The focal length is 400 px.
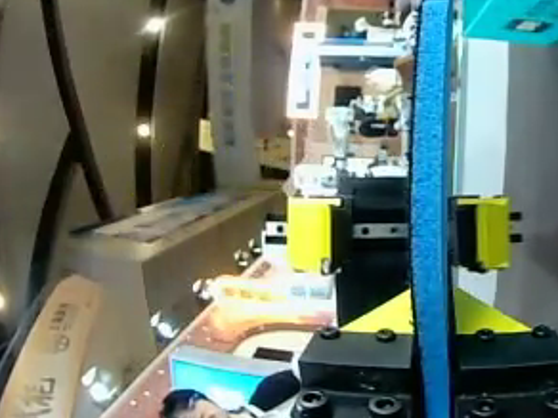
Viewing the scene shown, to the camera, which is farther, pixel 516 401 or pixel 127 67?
pixel 127 67

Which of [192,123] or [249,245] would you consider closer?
[249,245]

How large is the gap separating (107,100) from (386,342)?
7053mm

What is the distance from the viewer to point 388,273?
0.21m

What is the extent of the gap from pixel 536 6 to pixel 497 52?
2.353ft

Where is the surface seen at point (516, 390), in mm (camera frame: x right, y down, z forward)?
(44, 40, 67)

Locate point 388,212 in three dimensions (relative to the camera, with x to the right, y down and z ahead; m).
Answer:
(0.058, 0.002, 0.207)

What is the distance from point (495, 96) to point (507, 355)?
1.11 m

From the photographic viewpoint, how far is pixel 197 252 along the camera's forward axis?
626.0 centimetres

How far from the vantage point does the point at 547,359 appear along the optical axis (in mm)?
65

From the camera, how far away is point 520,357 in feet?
0.22

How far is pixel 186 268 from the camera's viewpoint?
6066mm

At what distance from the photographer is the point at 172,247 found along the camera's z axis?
5849 mm

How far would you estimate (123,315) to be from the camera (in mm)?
5044

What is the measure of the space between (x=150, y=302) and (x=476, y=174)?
5049mm

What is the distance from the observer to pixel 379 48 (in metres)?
2.46

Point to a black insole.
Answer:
(430, 168)

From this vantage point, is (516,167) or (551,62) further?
(516,167)
